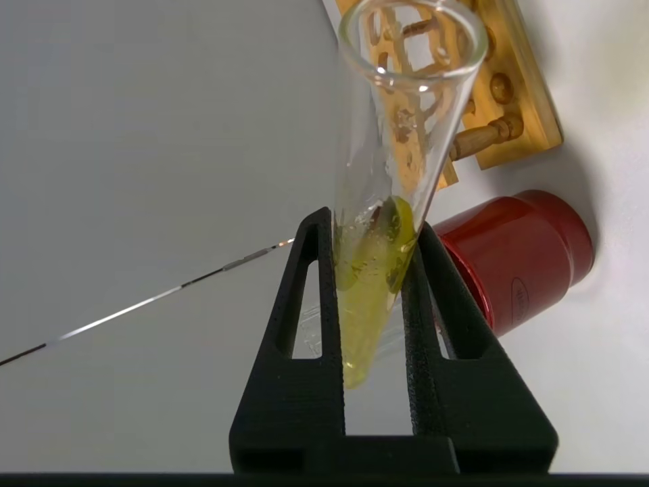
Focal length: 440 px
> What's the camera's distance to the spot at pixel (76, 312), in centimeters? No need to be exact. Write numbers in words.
thirty-eight centimetres
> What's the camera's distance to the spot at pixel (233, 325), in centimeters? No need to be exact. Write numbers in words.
forty-two centimetres
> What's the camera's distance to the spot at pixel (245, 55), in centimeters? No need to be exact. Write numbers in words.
forty-two centimetres
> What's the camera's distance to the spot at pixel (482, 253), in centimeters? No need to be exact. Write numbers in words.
twenty-five centimetres
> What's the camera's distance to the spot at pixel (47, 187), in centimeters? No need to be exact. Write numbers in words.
thirty-seven centimetres
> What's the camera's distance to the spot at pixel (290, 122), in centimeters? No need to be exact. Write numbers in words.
forty-four centimetres
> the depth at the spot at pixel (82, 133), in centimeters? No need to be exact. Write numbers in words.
thirty-eight centimetres
